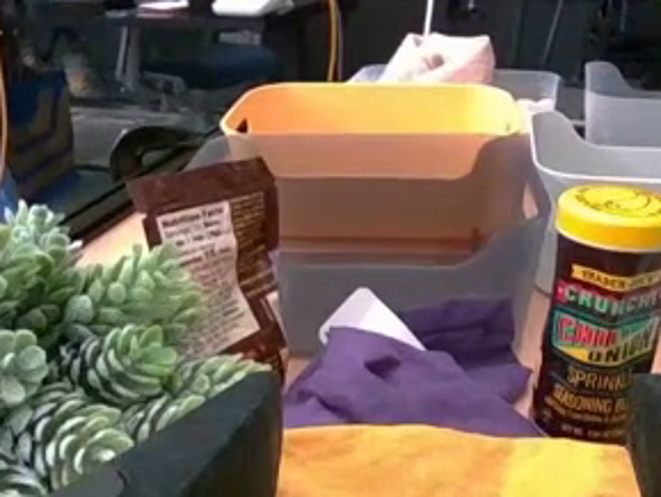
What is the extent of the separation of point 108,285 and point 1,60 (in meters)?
2.70

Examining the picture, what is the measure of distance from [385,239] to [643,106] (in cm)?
22.8

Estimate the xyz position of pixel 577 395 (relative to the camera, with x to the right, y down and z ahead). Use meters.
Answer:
(0.105, 0.062, 0.307)

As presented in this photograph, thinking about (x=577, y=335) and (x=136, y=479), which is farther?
(x=577, y=335)

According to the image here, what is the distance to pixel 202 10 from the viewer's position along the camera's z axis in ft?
6.95

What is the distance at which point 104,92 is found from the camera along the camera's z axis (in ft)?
11.55

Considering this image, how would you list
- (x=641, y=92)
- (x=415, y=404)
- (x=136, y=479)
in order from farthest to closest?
(x=641, y=92)
(x=415, y=404)
(x=136, y=479)

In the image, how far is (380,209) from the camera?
504 mm

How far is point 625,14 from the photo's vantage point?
2.065 ft

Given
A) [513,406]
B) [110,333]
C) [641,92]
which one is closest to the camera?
[110,333]

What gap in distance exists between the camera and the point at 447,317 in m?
0.36

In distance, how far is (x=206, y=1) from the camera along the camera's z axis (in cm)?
219.3

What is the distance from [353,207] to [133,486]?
441mm

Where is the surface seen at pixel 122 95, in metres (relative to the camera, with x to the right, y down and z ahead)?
(-0.954, -0.703, 3.497)

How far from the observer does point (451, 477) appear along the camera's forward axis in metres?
0.25

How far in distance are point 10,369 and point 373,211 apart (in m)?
0.36

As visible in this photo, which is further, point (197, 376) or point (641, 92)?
point (641, 92)

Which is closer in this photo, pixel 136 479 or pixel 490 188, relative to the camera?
pixel 136 479

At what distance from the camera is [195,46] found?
3.10m

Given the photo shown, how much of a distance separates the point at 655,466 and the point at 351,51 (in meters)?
2.71

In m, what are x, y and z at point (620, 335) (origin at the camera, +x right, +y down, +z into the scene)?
(0.117, 0.035, 0.292)

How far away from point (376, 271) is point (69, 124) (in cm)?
296.5

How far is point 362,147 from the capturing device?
0.49 m
